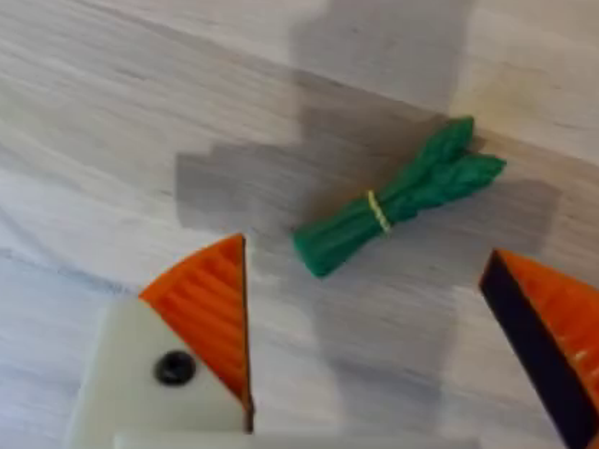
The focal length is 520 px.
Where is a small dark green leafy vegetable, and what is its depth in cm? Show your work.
Pixel: (398, 197)
Opposite edges: (307, 268), (470, 151)
Size in the image = √((470 − 307)² + (268 − 151)²) = 201 px
Physical size ≈ 9.3 cm
Depth = focal length × physical size / size in the image = 520 × 9.3 / 201 = 24.1 cm
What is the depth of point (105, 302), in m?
0.302
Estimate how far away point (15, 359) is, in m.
0.327
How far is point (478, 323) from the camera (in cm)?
28.2
